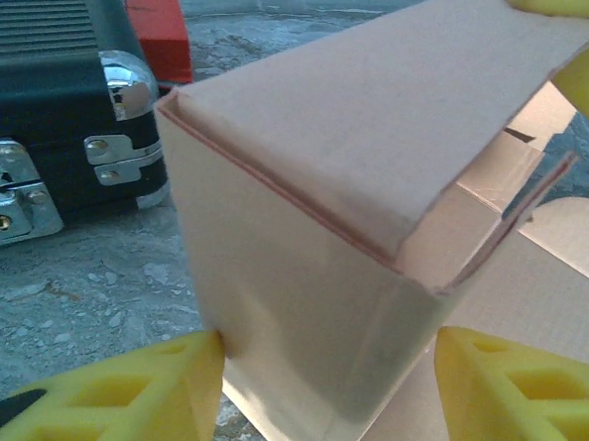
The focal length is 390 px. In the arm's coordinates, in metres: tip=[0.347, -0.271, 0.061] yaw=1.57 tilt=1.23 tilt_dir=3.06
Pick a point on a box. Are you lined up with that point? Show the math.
Box: pixel (302, 247)
Going straight down, the gripper lands at: (300, 404)
Offset right in the picture ≈ -0.013 m
Offset up in the picture ≈ -0.007 m, after correcting for the viewing angle (in raw pixels, the point is above the landing spot)
Picture right, in the arm's axes = (cos(yaw), sin(yaw)) = (cos(1.57), sin(1.57)) = (0.001, 1.000)
Picture up, in the arm's axes = (-sin(yaw), cos(yaw)) = (-1.000, 0.001)
Move = offset right · picture right + offset up · picture up = -0.013 · (0.001, 1.000) + (-0.007) · (-1.000, 0.001) = (0.007, -0.013) m
New position = tip + move = (0.347, -0.271) + (0.007, -0.013) = (0.354, -0.284) m
Length of the move = √(0.007² + (-0.013)²) = 0.015 m
Lined up (within 0.02 m)? 0.015 < 0.02, so yes
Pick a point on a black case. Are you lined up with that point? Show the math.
Black case: pixel (80, 146)
Going straight down, the gripper lands at: (300, 404)
Offset right in the picture ≈ -0.078 m
Offset up in the picture ≈ 0.056 m
Picture right, in the arm's axes = (cos(yaw), sin(yaw)) = (cos(1.57), sin(1.57)) = (0.001, 1.000)
Picture up, in the arm's axes = (-sin(yaw), cos(yaw)) = (-1.000, 0.001)
Move = offset right · picture right + offset up · picture up = -0.078 · (0.001, 1.000) + 0.056 · (-1.000, 0.001) = (-0.056, -0.078) m
New position = tip + move = (0.347, -0.271) + (-0.056, -0.078) = (0.291, -0.349) m
Length of the move = √((-0.056)² + (-0.078)²) = 0.096 m
Lined up (within 0.02 m)? 0.096 ≥ 0.02, so no
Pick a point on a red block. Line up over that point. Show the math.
Red block: pixel (155, 14)
Going straight down, the gripper lands at: (300, 404)
Offset right in the picture ≈ -0.095 m
Offset up in the picture ≈ 0.185 m
Picture right, in the arm's axes = (cos(yaw), sin(yaw)) = (cos(1.57), sin(1.57)) = (0.001, 1.000)
Picture up, in the arm's axes = (-sin(yaw), cos(yaw)) = (-1.000, 0.001)
Move = offset right · picture right + offset up · picture up = -0.095 · (0.001, 1.000) + 0.185 · (-1.000, 0.001) = (-0.185, -0.095) m
New position = tip + move = (0.347, -0.271) + (-0.185, -0.095) = (0.162, -0.366) m
Length of the move = √((-0.185)² + (-0.095)²) = 0.208 m
Already lined up (within 0.02 m)? 0.208 ≥ 0.02, so no
